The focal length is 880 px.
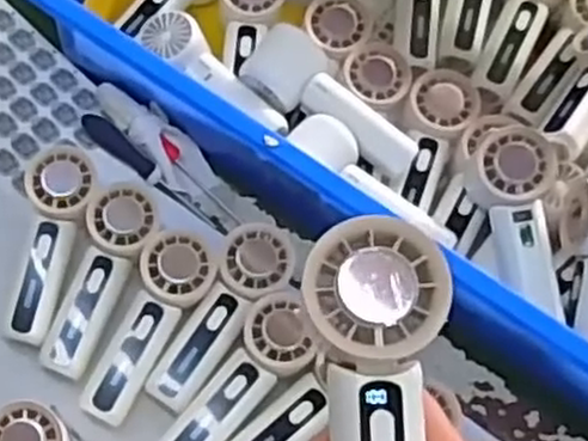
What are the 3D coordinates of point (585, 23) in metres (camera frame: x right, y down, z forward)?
(0.256, -0.176, 0.862)

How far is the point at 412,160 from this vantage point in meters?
0.746

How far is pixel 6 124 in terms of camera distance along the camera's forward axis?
2.484ft

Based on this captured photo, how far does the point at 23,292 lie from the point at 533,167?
1.319 feet

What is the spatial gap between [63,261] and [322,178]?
0.688 ft

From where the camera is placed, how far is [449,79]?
2.606 feet

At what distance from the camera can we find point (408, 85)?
0.790 meters

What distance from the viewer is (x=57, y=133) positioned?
0.760 m

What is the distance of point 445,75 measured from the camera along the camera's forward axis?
31.24 inches

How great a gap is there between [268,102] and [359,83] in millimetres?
91

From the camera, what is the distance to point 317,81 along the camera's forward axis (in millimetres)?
742

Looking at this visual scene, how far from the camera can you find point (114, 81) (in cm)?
76.7

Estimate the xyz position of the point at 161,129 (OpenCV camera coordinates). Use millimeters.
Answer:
(-116, -78, 757)

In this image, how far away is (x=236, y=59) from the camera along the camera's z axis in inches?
30.65

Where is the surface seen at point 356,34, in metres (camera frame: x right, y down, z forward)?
(0.050, -0.162, 0.800)

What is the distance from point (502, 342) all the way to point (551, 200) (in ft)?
0.435
